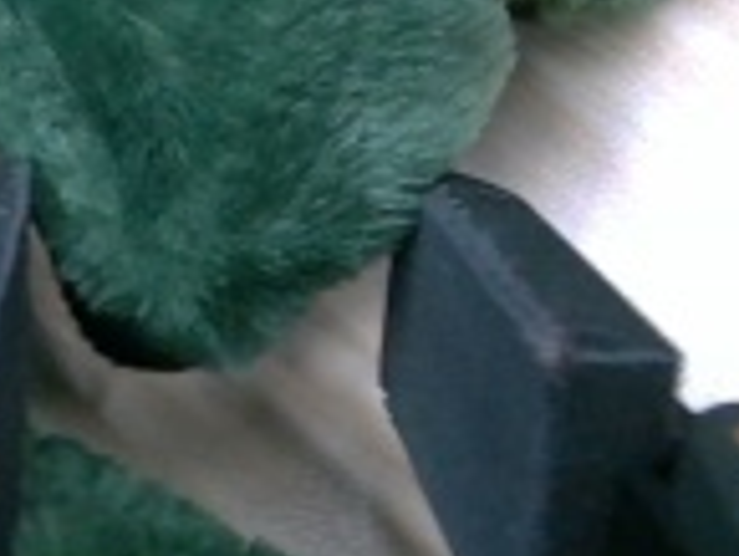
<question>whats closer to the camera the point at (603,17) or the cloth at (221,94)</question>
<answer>The cloth at (221,94)</answer>
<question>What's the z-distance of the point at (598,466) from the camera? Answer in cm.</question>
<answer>Approximately 7.2 cm</answer>
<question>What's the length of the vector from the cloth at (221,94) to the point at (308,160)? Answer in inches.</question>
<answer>Approximately 0.3 in</answer>
